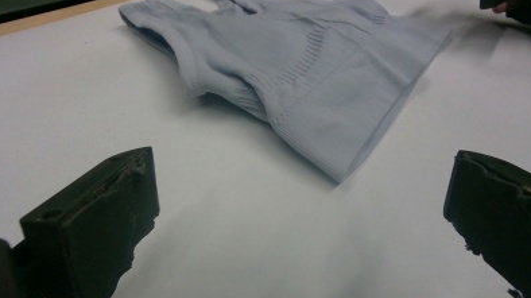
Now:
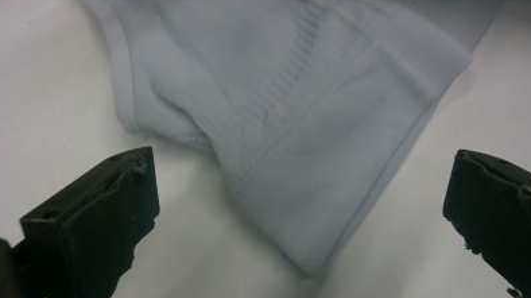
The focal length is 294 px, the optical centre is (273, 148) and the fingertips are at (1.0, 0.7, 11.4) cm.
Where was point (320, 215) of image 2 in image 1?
[338, 143]
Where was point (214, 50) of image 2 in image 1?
[250, 47]
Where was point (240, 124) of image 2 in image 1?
[277, 84]
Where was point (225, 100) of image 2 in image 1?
[263, 73]
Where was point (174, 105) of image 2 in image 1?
[227, 72]
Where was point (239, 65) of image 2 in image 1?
[269, 55]
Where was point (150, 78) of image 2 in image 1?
[206, 57]
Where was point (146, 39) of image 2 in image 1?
[199, 39]
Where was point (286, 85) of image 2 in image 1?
[304, 67]
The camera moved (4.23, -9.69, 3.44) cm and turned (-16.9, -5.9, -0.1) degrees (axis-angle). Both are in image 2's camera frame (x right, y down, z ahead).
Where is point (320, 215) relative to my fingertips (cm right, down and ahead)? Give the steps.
In image 1: (338, 143)
Lens distortion: small
Without the rotation = (338, 143) rotated by (16.9, 5.9, 0.1) degrees = (375, 52)
Parallax in y = 52 − 215 = -163 px
Pixels from centre = 52 − 148 = -96 px
Depth = (focal length × move down − pixels from centre × move ahead) / parallax = (294 × (-9.69) − (-96) × 3.44) / (-163) = (-2848.86 − (-330.24)) / (-163) = -2518.62 / (-163) = 15.5 cm
Right of the camera = (x − centre x) × depth / focal length = (320 − 273) × 15.5 / 294 = 2.5 cm
Down from the camera = (y − centre y) × depth / focal length = (215 − 148) × 15.5 / 294 = 3.5 cm
From the fingertips = (right, down, depth) − fingertips = (2.5, 3.5, 15.5) − (1.0, 0.7, 11.4) = (1.5, 2.8, 4.1) cm
Would the fingertips close on that exact spot? no
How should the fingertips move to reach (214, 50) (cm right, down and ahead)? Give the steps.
In image 1: (250, 47)
Lens distortion: small
Without the rotation = (250, 47) rotated by (16.9, 5.9, 0.1) degrees = (280, -64)
Parallax in y = -64 − 50 = -114 px
Pixels from centre = -64 − 148 = -212 px
Depth = (focal length × move down − pixels from centre × move ahead) / parallax = (294 × (-9.69) − (-212) × 3.44) / (-114) = (-2848.86 − (-729.28)) / (-114) = -2119.58 / (-114) = 18.6 cm
Right of the camera = (x − centre x) × depth / focal length = (214 − 273) × 18.6 / 294 = -3.7 cm
Down from the camera = (y − centre y) × depth / focal length = (50 − 148) × 18.6 / 294 = -6.2 cm
From the fingertips = (right, down, depth) − fingertips = (-3.7, -6.2, 18.6) − (1.0, 0.7, 11.4) = (-4.7, -6.9, 7.2) cm
Would the fingertips close on that exact spot? no
